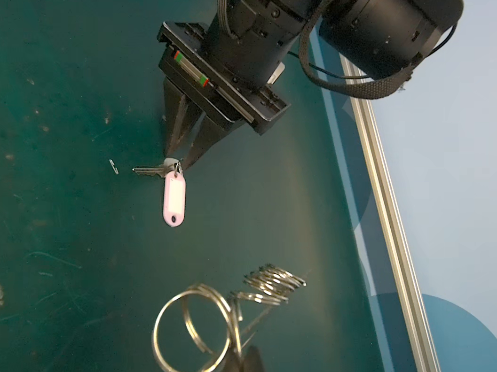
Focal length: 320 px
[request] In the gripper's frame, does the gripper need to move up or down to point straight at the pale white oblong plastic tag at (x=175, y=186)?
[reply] down
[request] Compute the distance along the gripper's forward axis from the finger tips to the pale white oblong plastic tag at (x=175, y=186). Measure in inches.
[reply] approximately 7.9 in
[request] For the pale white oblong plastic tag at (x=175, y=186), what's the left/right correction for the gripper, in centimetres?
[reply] left: 5.3 cm
